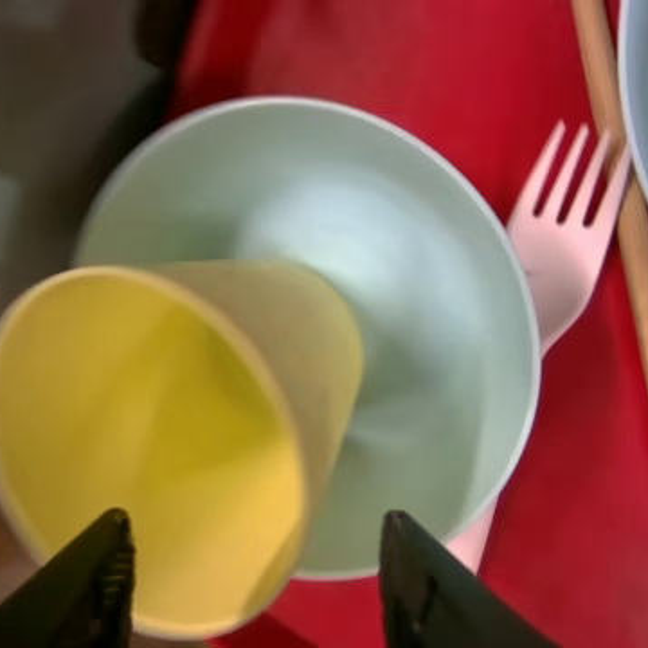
Prompt: If you number the objects in this photo along a horizontal line so that the white fork at (569, 234) gets a larger number than the yellow cup at (164, 441), do you start counting from the right or left?
Response: left

Prompt: To set a cup down right next to the white fork at (569, 234), which side of the image should it go on, right or left?
Response: right

Prompt: To slide the yellow cup at (164, 441) until it touches the chopstick at (645, 308), which way, left or right, must the yellow cup at (164, 441) be pushed as seen in the image?
Response: right

Prompt: Which of the yellow cup at (164, 441) or the chopstick at (645, 308) has the larger y coordinate if y increases downward in the image?
Response: the yellow cup

